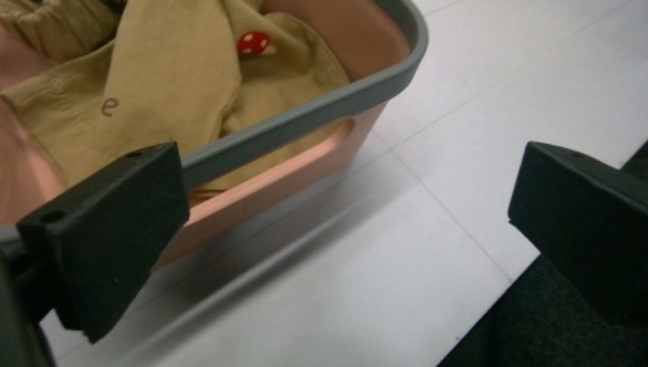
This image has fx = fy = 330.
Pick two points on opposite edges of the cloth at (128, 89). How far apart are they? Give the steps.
Real size ≈ 16.3 cm
Edges: (29, 132), (293, 18)
Size in the image = √((293 - 29)² + (132 - 18)²) = 288 px
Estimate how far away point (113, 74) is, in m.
0.154
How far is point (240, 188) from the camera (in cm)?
13.6
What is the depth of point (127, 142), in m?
0.154
